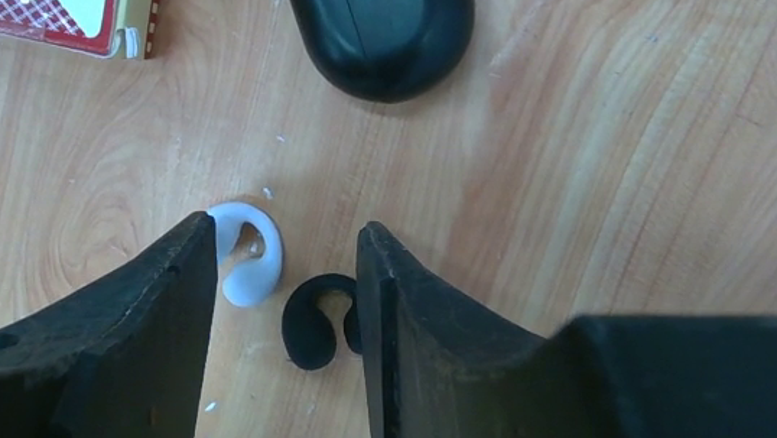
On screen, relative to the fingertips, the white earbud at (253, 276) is lower.
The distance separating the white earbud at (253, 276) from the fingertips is 0.02 meters.
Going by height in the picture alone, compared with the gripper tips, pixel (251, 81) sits higher.
